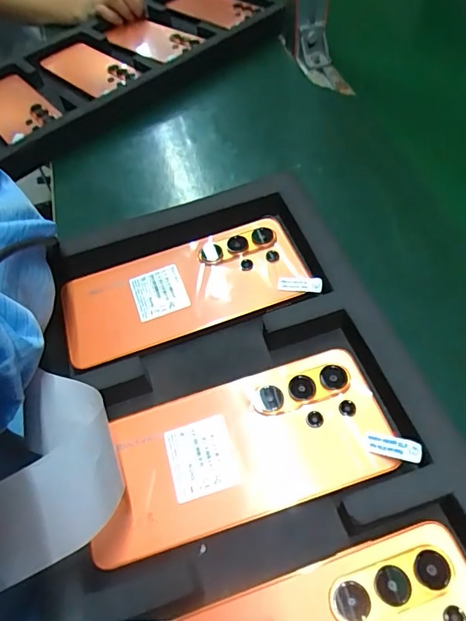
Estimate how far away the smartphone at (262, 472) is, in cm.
25.6
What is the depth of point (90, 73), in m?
0.62
